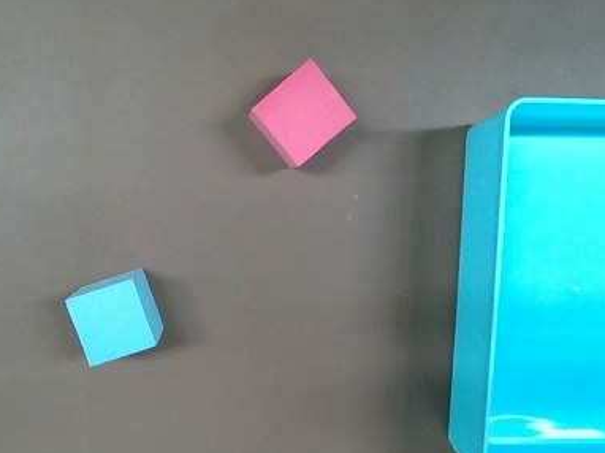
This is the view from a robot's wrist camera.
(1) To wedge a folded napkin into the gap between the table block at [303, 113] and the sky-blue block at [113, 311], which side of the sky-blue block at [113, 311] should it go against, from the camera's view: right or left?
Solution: right
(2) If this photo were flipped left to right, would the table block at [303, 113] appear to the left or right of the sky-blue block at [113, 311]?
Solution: left
